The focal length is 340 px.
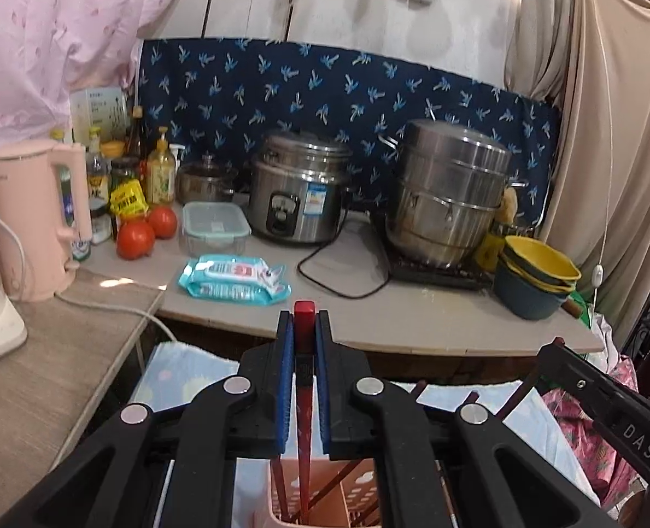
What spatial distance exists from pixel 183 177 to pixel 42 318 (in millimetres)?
617

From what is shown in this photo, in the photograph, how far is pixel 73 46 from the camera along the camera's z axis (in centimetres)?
52.1

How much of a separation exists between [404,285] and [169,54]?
97.9 cm

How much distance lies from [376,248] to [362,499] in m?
0.719

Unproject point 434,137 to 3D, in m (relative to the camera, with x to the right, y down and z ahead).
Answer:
(0.243, -0.269, 0.668)

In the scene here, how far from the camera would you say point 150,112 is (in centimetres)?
91.5

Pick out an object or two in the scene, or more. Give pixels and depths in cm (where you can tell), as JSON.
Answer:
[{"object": "wet-wipe pack", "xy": [236, 279], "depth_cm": 59.0}, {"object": "counter", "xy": [411, 314], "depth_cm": 67.9}, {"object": "red chopstick", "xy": [305, 369]}]

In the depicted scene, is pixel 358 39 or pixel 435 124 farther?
pixel 358 39

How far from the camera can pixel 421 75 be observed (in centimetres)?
88.3

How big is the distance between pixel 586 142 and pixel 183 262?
1.266 m

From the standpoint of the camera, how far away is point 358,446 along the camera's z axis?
0.070 meters

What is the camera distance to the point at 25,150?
0.315 m

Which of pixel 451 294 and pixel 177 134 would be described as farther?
pixel 177 134

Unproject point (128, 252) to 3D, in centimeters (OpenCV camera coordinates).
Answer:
(-40.6, -1.7, 61.5)

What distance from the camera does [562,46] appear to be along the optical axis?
0.761m

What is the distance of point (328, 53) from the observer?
0.850m

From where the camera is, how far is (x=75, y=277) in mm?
483
